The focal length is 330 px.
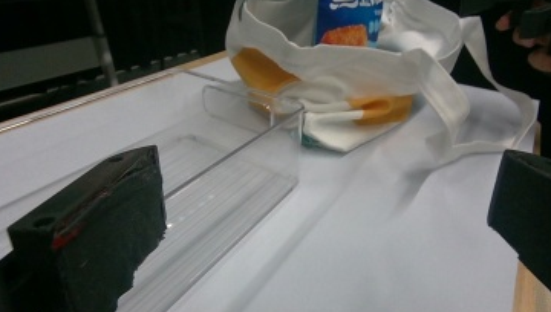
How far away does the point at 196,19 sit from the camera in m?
1.703

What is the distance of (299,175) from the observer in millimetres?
320

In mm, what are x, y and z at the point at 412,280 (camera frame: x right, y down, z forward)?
(93, 84, 221)

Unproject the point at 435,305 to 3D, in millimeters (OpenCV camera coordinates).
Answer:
(101, 94, 205)

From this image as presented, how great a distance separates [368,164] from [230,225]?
154mm

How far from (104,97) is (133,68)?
2108mm

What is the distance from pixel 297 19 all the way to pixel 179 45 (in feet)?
7.826

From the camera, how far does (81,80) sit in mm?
2071

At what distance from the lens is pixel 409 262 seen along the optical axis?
0.233 m

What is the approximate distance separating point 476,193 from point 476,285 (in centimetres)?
10.7

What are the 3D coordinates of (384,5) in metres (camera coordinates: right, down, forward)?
(0.166, -0.229, 0.488)

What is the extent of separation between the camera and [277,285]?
220mm

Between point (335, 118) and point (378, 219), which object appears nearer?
point (378, 219)

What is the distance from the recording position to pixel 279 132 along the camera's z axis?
25.8cm

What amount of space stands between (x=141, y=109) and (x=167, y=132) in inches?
3.03

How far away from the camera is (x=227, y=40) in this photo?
0.404 meters

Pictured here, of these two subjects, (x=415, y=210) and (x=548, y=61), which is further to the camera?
(x=548, y=61)

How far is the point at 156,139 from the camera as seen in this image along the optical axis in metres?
0.378

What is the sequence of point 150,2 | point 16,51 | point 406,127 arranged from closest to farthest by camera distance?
1. point 406,127
2. point 16,51
3. point 150,2

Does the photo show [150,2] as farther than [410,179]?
Yes

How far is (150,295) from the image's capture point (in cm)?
21.4

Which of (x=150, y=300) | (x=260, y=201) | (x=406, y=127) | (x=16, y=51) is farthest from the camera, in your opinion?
(x=16, y=51)

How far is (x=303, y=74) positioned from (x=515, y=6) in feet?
0.814
